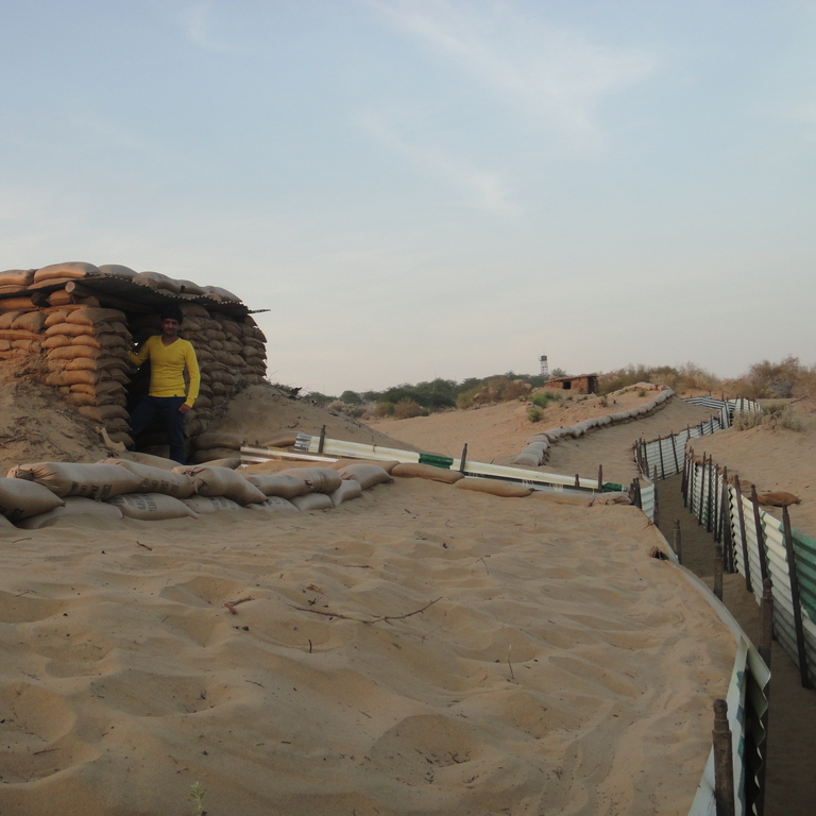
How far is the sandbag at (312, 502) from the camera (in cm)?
522.7
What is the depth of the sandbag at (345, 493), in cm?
574.0
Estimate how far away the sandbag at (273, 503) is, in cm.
485.5
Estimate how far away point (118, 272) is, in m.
7.141
